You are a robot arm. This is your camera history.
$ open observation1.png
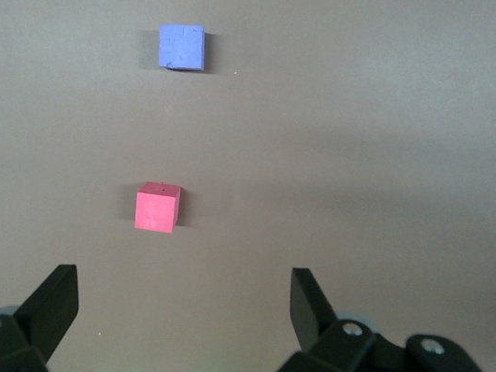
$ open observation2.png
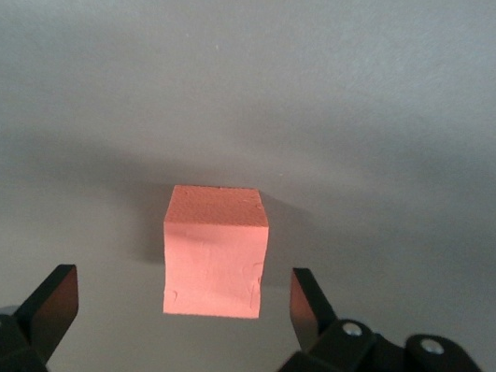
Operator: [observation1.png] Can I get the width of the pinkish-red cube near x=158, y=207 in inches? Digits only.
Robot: 2.6
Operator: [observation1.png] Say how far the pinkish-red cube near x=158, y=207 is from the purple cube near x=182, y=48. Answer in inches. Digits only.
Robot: 9.4
